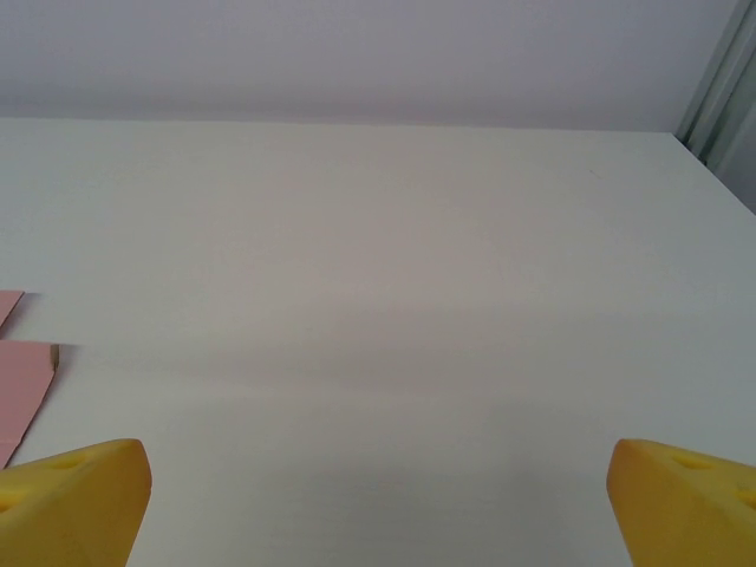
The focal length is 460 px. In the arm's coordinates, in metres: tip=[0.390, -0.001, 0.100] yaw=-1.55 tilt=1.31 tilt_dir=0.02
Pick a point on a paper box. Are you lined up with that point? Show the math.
Paper box: pixel (19, 390)
Spot straight below the gripper: below the picture
Offset right in the picture ≈ -0.167 m
Offset up in the picture ≈ 0.077 m
Picture right, in the arm's axes = (cos(yaw), sin(yaw)) = (cos(-1.55), sin(-1.55)) = (0.021, -1.000)
Picture up, in the arm's axes = (-sin(yaw), cos(yaw)) = (1.000, 0.021)
Move = offset right × picture right + offset up × picture up = -0.167 × (0.021, -1.000) + 0.077 × (1.000, 0.021) = (0.073, 0.169) m
Target = tip + move = (0.390, -0.001) + (0.073, 0.169) = (0.463, 0.168) m
Distance to move = √(0.073² + 0.169²) = 0.184 m
Lined up (within 0.02 m)? 0.184 ≥ 0.02, so no
